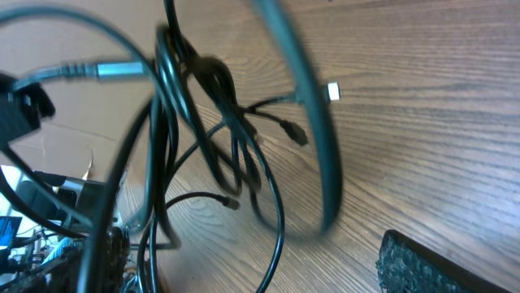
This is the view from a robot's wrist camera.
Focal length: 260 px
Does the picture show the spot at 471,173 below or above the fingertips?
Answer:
In the picture, the spot at 471,173 is above the fingertips.
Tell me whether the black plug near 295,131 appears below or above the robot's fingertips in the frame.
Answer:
The black plug near 295,131 appears above the robot's fingertips in the frame.
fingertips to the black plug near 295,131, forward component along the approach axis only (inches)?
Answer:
10.7 inches ahead.
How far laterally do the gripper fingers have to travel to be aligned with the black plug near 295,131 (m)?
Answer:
Should be 0.050 meters to the right.
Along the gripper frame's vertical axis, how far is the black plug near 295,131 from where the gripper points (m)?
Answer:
Go 0.065 meters down.
